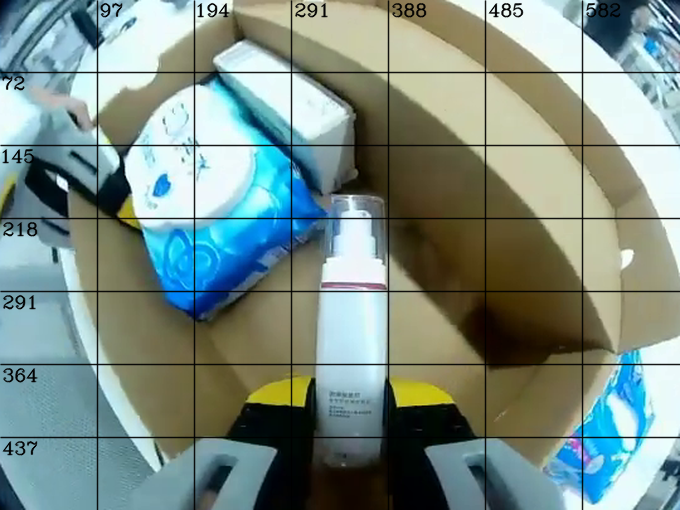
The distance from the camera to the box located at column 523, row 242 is 0.08 m.
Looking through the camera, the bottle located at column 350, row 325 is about 0.10 m away.
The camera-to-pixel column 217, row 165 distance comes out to 0.11 m.
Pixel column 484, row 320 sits 0.14 m from the camera.
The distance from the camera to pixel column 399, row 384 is 0.09 m.
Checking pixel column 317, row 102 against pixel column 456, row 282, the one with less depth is pixel column 317, row 102.
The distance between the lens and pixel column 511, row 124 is 0.10 m.
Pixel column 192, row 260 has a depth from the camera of 0.11 m.
